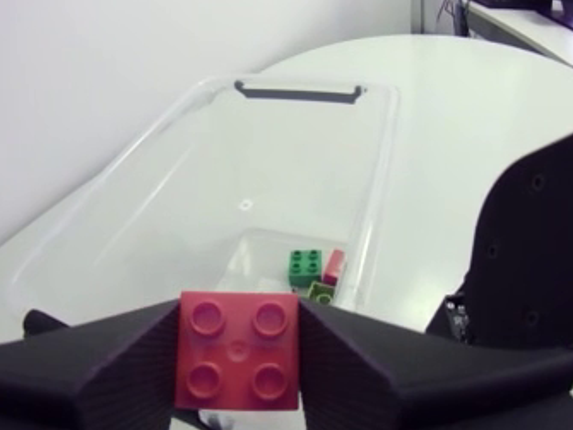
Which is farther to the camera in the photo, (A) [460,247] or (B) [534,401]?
(A) [460,247]

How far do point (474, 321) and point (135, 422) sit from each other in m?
0.14

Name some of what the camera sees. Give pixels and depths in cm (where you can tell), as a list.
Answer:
- red duplo brick (240, 350): 9.5 cm
- clear container (218, 148)

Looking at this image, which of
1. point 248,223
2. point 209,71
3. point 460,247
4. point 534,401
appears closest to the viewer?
point 534,401

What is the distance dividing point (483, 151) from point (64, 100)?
2.064 ft

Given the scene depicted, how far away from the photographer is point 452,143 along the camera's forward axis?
0.54m

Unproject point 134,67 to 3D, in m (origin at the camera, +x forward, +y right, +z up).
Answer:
(0.575, -0.248, 0.246)

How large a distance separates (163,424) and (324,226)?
36.7 centimetres

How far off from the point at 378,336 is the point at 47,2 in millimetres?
582

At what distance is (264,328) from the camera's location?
9.8 cm

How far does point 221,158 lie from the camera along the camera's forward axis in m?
0.38

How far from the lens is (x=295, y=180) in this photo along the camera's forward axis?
1.352 ft

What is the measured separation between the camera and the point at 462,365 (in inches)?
1.97

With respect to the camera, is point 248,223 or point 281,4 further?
point 281,4

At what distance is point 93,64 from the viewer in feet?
1.68

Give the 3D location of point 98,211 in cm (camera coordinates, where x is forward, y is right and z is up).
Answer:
(24.2, -12.8, 0.2)

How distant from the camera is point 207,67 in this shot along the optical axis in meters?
0.70

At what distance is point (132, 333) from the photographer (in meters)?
0.07
